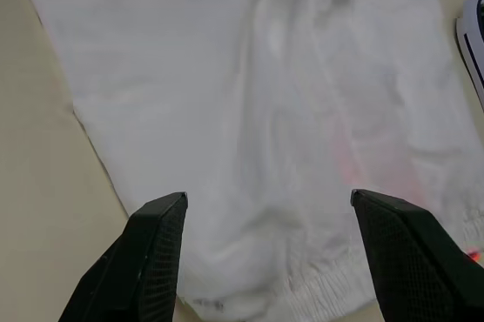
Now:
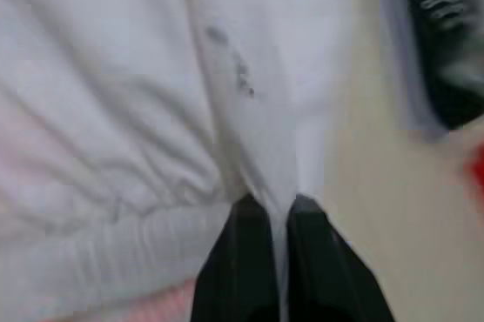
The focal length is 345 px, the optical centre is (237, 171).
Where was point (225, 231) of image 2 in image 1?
on the gripper
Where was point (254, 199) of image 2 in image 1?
on the gripper
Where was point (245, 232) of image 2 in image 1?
on the gripper
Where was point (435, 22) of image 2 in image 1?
out of view
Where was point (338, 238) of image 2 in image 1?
on the gripper
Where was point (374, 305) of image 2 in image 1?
on the gripper
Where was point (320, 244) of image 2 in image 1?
on the gripper
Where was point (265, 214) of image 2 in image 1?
on the gripper
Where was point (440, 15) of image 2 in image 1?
out of view
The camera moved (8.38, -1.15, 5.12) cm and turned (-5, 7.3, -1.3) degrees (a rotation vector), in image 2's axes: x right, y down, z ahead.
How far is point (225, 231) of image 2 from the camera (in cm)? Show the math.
Match in image 1: it moves with the camera, so can't triangulate
Depth ≈ 7.2 cm
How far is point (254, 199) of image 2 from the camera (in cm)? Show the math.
Match in image 1: it moves with the camera, so can't triangulate
Depth ≈ 7.7 cm
